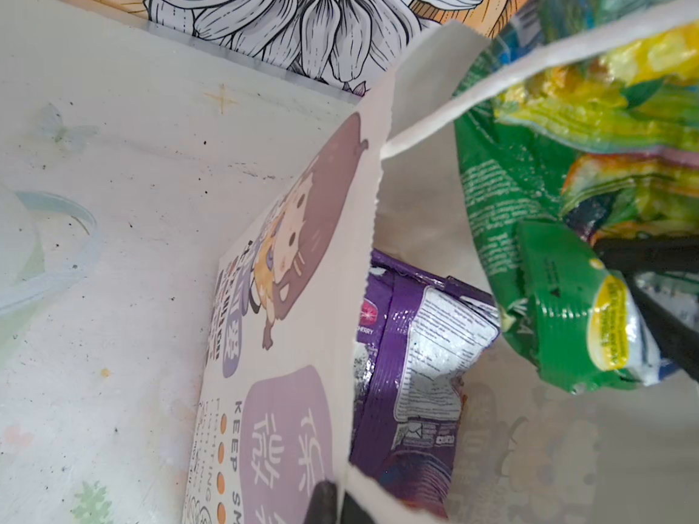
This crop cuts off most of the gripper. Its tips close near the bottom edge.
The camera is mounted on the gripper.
Input: How far is the purple snack packet at 407,376 laterally from where the fingertips are? No need to be exact.
Output: 0.03 m to the right
Input: Determine if the end effector, advanced 0.06 m along its pointing direction, would still be short of the purple snack packet at 407,376.
Output: Yes
